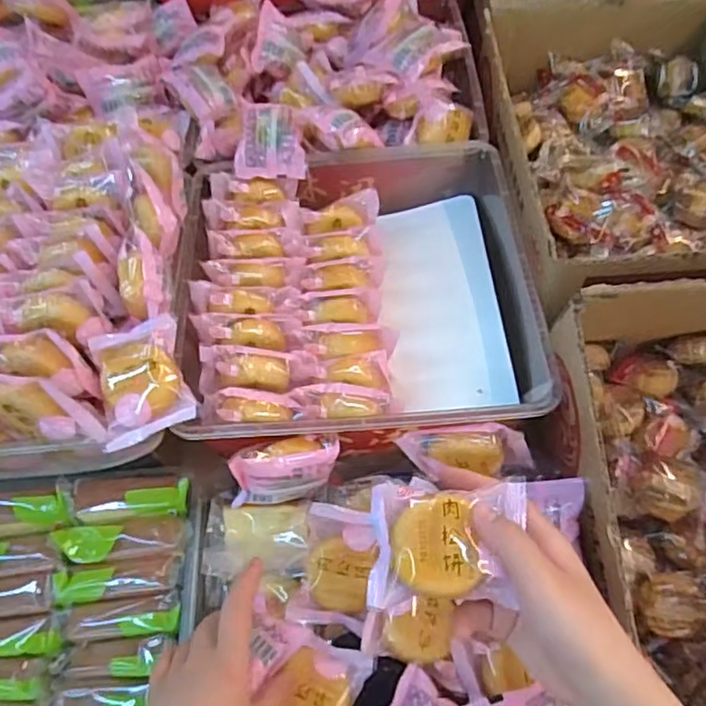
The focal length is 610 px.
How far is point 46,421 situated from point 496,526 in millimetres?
310

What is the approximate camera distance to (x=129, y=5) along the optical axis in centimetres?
67.1

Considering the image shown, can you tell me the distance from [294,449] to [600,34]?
596 mm

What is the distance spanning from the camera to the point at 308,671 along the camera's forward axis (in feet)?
1.41

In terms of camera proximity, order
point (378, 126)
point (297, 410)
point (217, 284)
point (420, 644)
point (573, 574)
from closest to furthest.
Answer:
point (573, 574), point (420, 644), point (297, 410), point (217, 284), point (378, 126)

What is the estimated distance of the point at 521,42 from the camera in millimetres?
712

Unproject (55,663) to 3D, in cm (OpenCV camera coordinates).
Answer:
(-22.7, 23.8, 47.0)

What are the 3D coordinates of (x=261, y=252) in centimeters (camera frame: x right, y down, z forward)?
(-8.3, -9.2, 56.0)

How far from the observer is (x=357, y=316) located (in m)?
0.52

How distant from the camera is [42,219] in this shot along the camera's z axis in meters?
0.53

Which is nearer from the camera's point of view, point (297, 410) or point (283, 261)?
point (297, 410)

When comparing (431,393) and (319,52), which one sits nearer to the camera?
(431,393)

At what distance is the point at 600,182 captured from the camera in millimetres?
589

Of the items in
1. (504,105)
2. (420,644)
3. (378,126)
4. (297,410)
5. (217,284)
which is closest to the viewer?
(420,644)

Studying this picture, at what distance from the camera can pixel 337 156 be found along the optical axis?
61.9 centimetres

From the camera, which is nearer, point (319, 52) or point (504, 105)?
point (504, 105)

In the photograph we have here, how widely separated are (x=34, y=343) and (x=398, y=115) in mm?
411

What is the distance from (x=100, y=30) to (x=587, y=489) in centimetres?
64.2

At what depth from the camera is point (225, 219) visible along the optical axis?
1.886ft

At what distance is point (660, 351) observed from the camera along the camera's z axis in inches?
20.70

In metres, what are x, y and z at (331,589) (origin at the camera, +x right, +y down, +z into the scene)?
(-0.016, 0.179, 0.465)

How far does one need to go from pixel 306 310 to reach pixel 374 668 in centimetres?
27.9

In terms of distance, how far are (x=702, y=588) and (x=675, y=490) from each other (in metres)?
0.07
